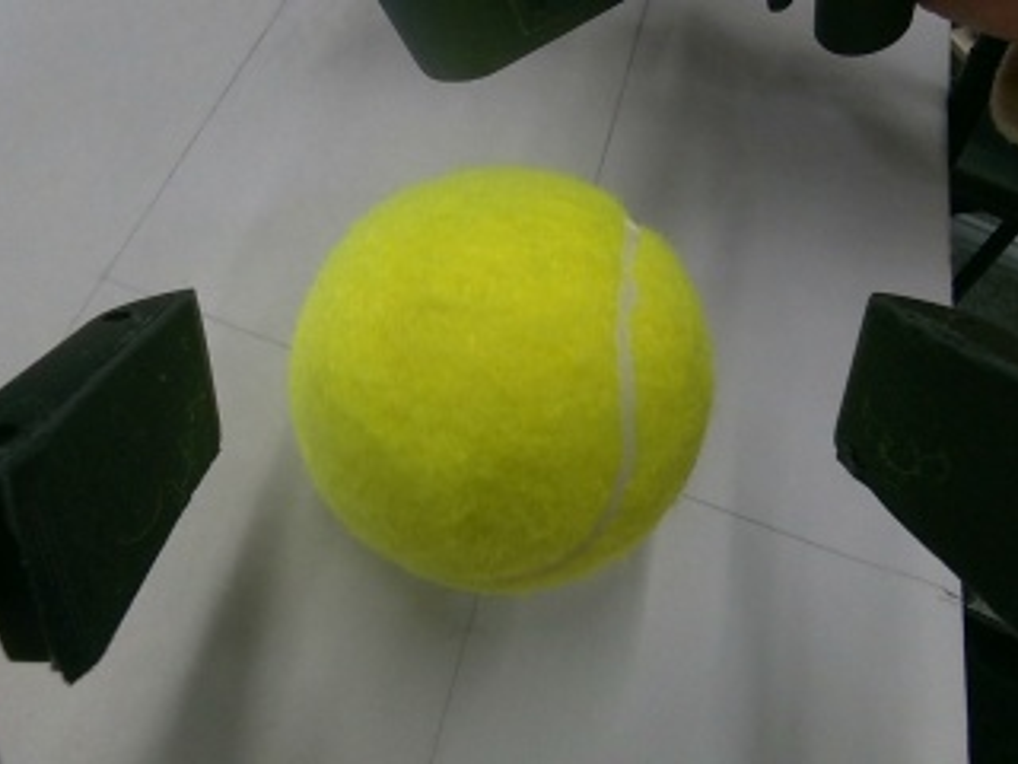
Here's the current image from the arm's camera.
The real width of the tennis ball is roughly 6.0cm.
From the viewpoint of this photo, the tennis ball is 8.5cm away.
